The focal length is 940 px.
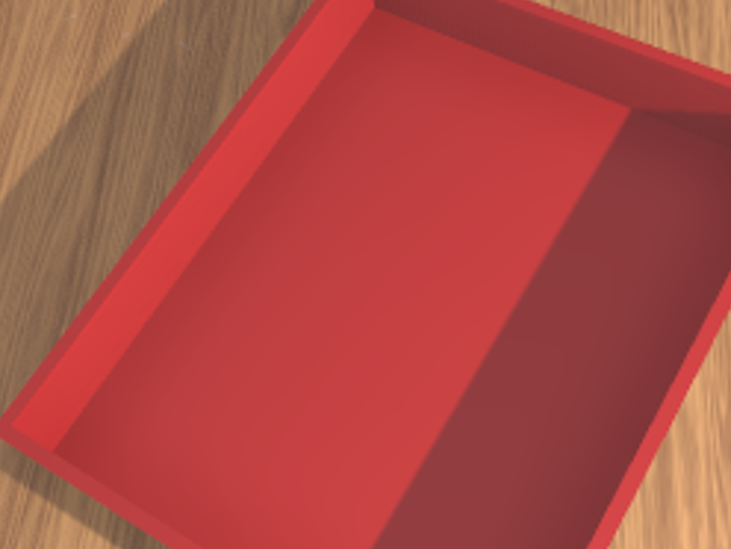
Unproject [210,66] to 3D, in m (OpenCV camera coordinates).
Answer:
(-0.082, -0.109, 0.507)

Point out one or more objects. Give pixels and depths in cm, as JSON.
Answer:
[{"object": "tray", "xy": [422, 323], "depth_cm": 42.1}]

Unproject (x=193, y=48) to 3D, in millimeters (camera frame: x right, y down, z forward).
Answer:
(-92, -120, 514)

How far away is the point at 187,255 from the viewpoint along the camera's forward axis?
0.446m

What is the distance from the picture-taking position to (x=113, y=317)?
41.3 cm

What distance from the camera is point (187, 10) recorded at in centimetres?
52.6

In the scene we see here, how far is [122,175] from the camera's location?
18.97 inches

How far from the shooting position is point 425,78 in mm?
482

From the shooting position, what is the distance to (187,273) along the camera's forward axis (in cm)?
44.8

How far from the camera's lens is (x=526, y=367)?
0.406 m

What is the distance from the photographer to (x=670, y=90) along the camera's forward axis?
17.07 inches
